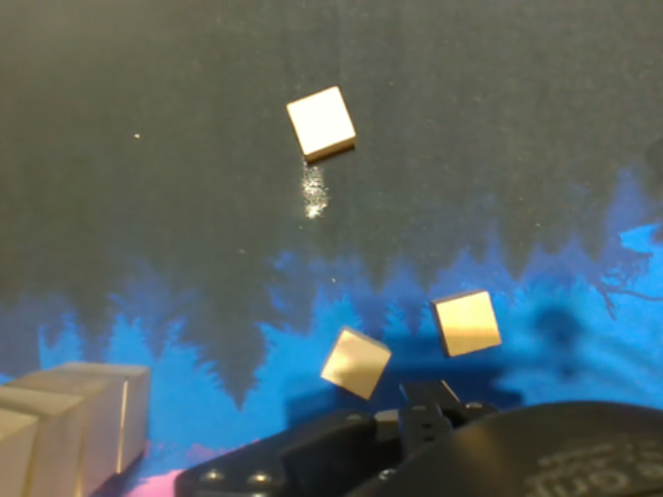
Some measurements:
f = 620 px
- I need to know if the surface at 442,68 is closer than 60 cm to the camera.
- Yes.
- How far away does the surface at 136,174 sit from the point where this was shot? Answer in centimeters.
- 37.7 cm.
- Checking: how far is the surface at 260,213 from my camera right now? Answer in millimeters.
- 377 mm.
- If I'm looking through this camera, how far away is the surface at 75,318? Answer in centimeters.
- 37.5 cm.
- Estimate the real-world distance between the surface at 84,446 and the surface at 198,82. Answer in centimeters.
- 21.6 cm.
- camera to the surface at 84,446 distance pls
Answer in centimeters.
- 28.0 cm.
